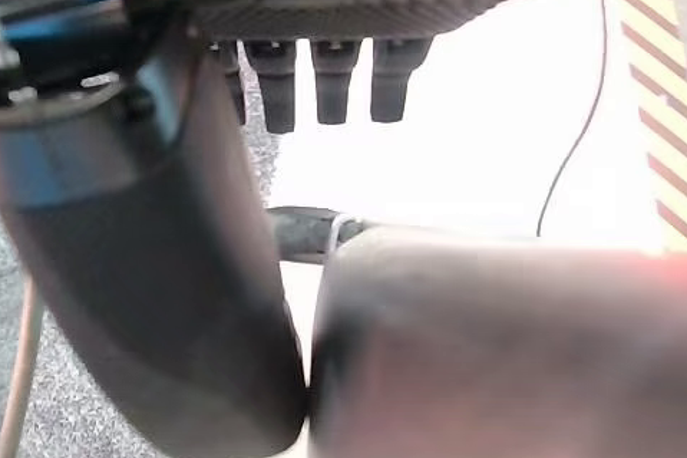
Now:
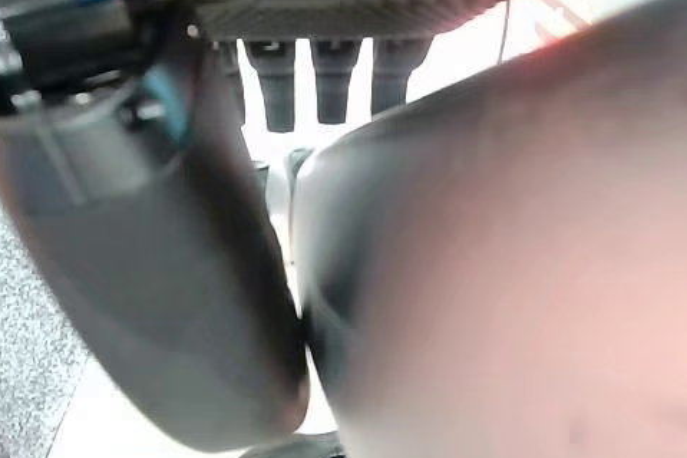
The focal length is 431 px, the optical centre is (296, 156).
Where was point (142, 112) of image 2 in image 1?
moved
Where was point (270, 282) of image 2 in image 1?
on the gripper
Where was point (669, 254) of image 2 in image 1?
out of view
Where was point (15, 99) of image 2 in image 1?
on the gripper
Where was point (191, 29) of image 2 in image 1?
on the gripper
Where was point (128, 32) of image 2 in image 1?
on the gripper
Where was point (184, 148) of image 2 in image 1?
on the gripper
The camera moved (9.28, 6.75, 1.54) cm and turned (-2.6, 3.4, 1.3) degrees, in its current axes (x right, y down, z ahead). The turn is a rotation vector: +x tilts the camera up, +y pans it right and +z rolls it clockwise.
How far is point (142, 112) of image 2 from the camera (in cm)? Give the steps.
Same point in image 1: it moved, so can't triangulate
Depth by eye ≈ 5.8 cm
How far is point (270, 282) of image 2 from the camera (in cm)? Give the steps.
Same point in image 1: it moves with the camera, so can't triangulate
Depth by eye ≈ 7.9 cm
